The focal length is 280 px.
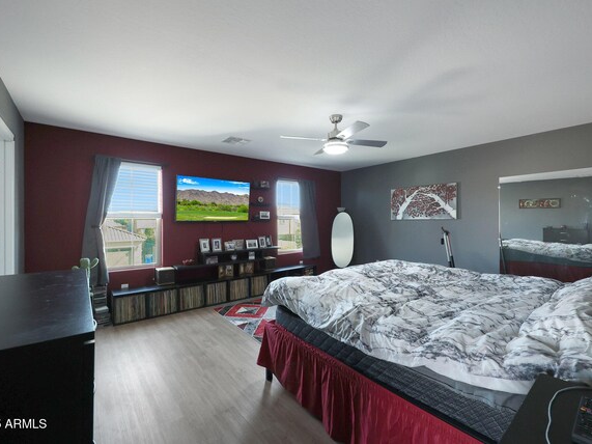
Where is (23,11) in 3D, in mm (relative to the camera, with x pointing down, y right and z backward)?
(-1223, -1584, -1661)

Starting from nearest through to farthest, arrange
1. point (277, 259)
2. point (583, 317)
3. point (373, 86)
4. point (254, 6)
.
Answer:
point (583, 317), point (254, 6), point (373, 86), point (277, 259)

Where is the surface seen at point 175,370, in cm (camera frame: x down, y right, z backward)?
(139, -112, -264)

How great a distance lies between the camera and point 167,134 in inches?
153

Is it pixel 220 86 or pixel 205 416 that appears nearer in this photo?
pixel 205 416

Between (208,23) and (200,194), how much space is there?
3201 millimetres

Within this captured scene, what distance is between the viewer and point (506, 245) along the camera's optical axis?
3912 mm

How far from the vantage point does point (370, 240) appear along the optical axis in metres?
5.92

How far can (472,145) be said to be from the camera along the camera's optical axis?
427cm

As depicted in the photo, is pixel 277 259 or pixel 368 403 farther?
pixel 277 259

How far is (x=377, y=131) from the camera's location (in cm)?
362

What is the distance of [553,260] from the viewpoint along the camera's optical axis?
11.6 feet

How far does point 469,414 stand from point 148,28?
277 centimetres

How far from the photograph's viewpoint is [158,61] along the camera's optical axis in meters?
2.13

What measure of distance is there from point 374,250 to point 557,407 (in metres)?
5.07

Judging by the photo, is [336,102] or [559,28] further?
[336,102]

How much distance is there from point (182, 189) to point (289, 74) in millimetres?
2904

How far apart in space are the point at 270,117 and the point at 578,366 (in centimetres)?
312

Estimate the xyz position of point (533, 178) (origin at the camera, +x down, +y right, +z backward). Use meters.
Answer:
(-0.59, 3.25, -3.70)

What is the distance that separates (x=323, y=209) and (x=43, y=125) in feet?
15.9

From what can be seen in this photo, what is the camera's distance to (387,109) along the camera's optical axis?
2.93 m

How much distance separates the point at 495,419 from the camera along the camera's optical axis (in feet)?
3.88

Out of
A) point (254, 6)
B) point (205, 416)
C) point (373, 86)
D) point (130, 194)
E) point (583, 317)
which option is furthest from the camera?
point (130, 194)
